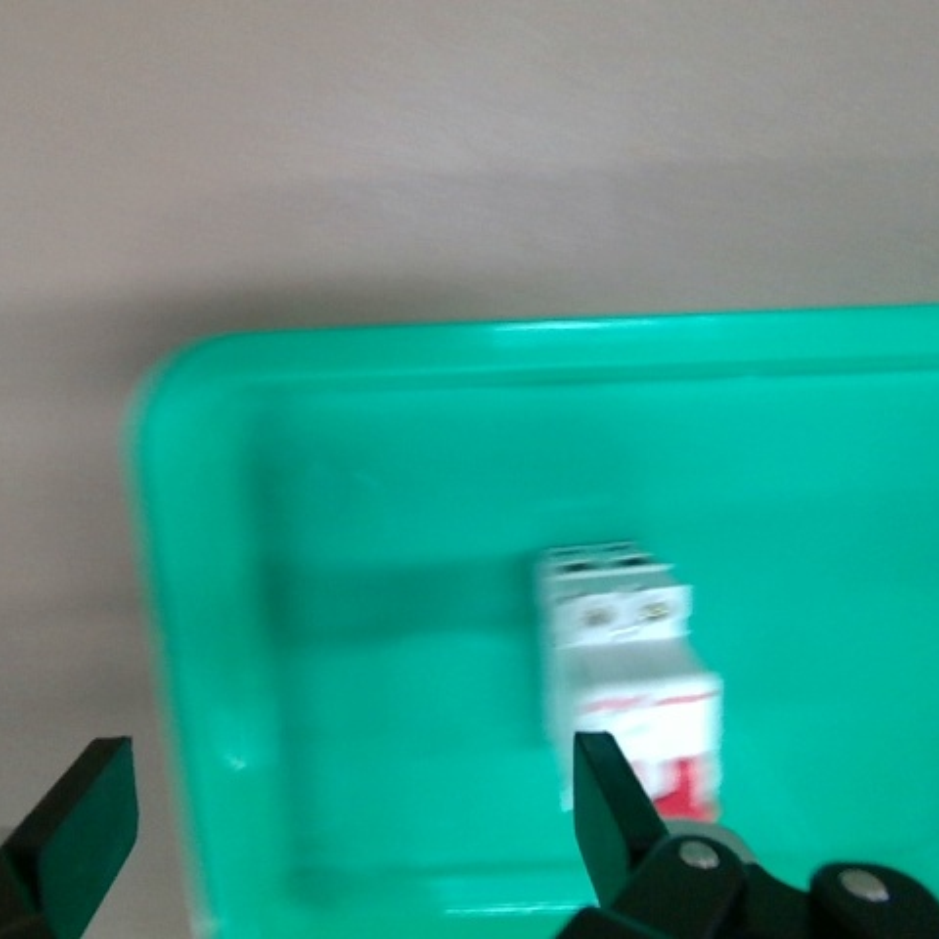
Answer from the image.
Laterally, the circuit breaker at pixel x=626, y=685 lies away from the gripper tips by 7.1 centimetres right.
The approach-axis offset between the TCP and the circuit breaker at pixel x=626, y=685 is 3.9 centimetres.
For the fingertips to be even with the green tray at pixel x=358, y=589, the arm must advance 9.8 centimetres.
